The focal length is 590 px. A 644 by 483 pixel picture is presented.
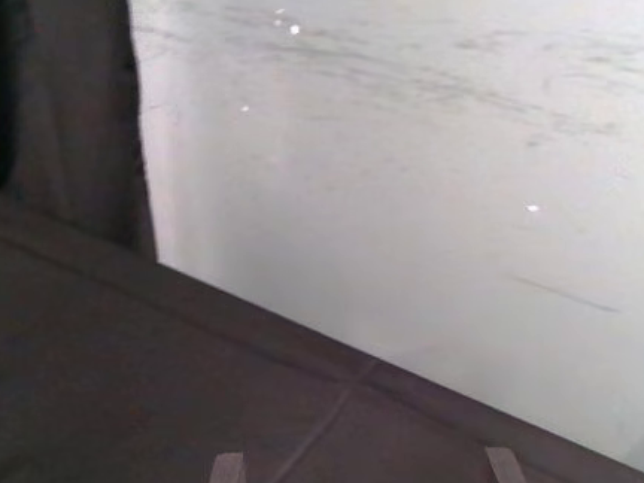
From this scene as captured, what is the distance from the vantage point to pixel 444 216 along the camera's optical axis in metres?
0.687

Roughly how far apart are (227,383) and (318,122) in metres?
0.401

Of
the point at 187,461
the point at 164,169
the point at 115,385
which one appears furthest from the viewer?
the point at 164,169

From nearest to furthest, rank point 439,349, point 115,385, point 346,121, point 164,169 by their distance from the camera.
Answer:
point 115,385 < point 346,121 < point 439,349 < point 164,169

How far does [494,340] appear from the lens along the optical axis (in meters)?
0.711

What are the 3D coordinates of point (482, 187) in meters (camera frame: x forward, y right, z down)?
(0.647, 0.175, -0.059)

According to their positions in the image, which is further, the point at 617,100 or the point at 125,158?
the point at 125,158

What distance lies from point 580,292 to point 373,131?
0.295 meters

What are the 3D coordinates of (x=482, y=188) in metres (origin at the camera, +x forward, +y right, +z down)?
(0.647, 0.175, -0.057)

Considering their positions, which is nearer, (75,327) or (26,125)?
(75,327)

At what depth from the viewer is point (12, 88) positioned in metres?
0.755

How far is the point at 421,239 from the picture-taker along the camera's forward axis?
719 millimetres

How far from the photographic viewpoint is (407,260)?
2.437 ft

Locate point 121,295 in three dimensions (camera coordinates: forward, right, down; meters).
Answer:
(0.540, -0.185, 0.051)

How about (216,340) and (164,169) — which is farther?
(164,169)

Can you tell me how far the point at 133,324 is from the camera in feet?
1.649

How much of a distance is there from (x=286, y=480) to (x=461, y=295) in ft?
1.338

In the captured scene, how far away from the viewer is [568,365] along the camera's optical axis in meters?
0.664

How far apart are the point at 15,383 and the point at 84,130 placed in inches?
17.12

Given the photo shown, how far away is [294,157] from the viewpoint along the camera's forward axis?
787 millimetres

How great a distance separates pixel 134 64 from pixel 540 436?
0.647 meters

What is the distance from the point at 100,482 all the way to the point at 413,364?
0.514 meters

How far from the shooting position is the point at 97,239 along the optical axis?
0.628 meters
